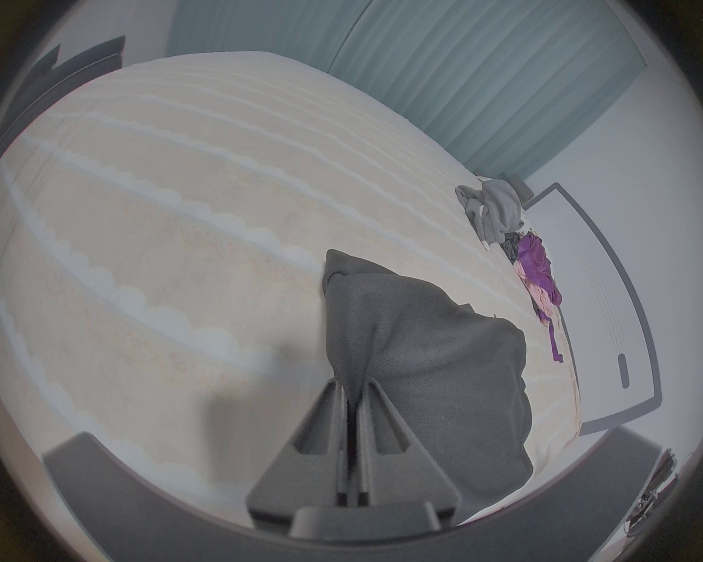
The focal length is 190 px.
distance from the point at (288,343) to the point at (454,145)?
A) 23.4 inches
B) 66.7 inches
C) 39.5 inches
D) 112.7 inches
B

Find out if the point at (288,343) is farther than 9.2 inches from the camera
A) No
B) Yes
A

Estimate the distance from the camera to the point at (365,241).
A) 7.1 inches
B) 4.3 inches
A

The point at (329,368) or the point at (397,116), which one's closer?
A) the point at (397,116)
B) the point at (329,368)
B

